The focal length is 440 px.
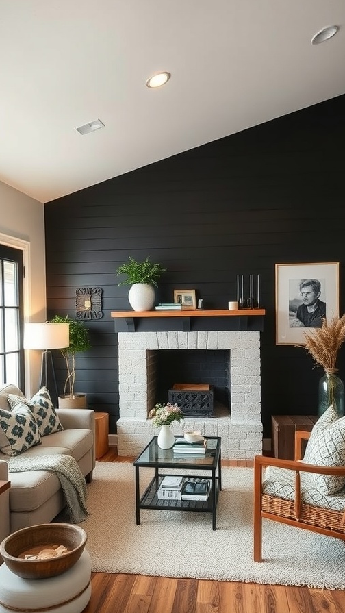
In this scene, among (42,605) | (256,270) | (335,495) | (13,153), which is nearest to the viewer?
(42,605)

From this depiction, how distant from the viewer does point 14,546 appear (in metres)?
2.24

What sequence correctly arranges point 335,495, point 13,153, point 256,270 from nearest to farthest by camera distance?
point 335,495 < point 13,153 < point 256,270

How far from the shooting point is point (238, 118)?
439 cm

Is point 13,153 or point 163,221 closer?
point 13,153

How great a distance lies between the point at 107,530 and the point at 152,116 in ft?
10.7

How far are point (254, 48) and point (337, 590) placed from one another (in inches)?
140

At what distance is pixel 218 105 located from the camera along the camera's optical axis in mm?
4013

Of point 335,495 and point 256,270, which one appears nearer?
point 335,495

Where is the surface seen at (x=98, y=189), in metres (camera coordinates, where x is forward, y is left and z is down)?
(4.93, 0.82, -1.31)

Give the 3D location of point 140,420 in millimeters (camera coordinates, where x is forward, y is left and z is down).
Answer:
(4610, 332, 1184)

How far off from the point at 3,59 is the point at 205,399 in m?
3.38

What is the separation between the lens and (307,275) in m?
4.58

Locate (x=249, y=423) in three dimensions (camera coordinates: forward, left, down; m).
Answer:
(4.39, -0.77, 1.16)

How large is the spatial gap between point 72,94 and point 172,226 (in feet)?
6.30

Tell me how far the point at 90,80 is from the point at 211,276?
232 cm

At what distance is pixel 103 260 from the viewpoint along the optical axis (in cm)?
494

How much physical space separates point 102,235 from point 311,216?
2.27 meters

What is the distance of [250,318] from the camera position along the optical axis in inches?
175

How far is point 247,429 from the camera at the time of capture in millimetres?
4378

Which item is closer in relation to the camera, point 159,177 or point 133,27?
point 133,27

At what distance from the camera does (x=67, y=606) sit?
207 cm

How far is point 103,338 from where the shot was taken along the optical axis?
4938 millimetres
